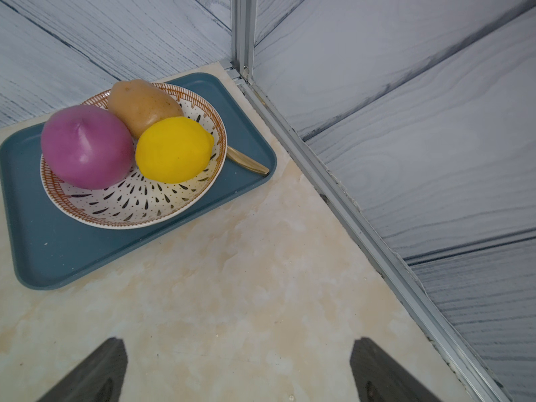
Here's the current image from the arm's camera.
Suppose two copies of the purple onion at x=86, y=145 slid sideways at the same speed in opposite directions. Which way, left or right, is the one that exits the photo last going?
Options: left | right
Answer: right
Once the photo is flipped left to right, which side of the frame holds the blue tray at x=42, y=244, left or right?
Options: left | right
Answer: right
